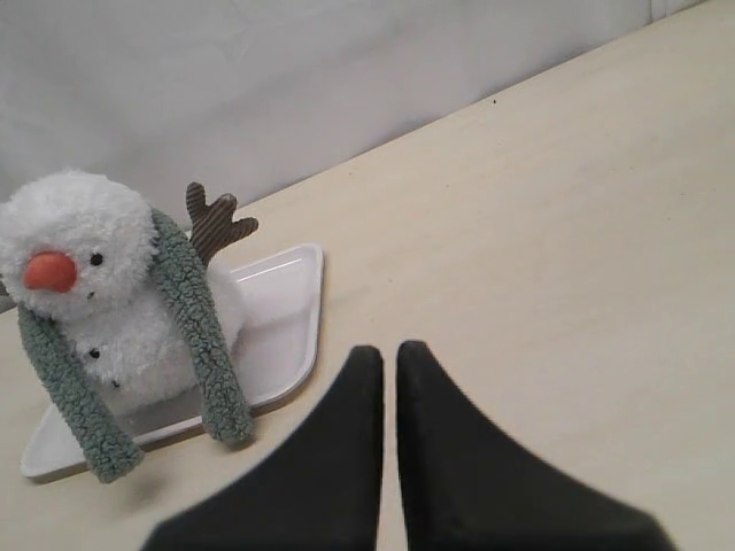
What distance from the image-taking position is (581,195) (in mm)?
454

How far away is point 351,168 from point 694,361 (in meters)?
0.449

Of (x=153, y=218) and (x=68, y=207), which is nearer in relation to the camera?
(x=68, y=207)

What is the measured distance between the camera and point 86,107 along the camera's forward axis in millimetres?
648

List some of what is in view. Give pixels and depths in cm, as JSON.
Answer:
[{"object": "snowman", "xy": [75, 219], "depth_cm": 36.2}, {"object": "tray", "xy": [288, 327], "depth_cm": 47.1}]

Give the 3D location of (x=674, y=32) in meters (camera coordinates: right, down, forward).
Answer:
(0.334, -0.238, 0.619)

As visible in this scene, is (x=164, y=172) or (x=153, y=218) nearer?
(x=153, y=218)

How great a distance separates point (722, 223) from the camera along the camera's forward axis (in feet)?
1.219

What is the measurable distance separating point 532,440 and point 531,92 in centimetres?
45.3

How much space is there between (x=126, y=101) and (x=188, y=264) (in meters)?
0.342

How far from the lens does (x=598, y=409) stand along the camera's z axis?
302 millimetres

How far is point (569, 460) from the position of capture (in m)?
0.286

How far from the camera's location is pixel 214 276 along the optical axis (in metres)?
0.436

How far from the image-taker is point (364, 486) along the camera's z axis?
65 millimetres

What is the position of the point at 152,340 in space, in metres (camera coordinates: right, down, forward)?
(-0.149, 0.061, 0.396)

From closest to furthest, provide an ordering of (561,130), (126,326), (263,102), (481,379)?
1. (481,379)
2. (126,326)
3. (561,130)
4. (263,102)

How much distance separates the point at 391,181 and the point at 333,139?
0.412 ft

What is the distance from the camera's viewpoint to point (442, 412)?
86 millimetres
